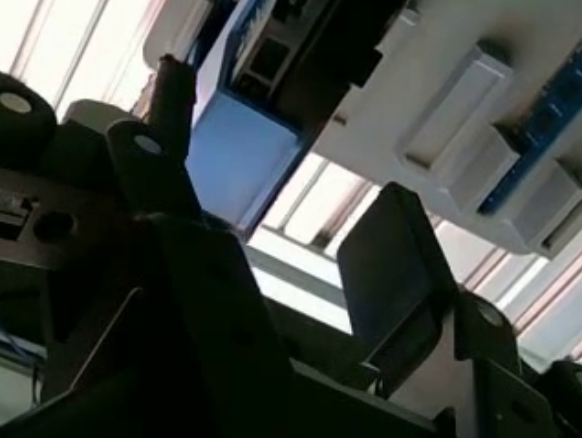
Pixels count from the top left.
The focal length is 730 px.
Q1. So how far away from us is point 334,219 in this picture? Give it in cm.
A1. Roughly 34.7 centimetres.

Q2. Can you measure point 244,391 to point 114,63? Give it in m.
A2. Roughly 0.253 metres.

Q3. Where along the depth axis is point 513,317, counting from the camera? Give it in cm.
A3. Roughly 38.3 centimetres.

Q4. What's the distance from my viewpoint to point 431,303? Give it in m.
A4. Roughly 0.123 metres.

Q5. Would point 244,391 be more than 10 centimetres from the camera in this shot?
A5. No.

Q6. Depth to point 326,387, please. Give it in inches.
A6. Roughly 3.4 inches.

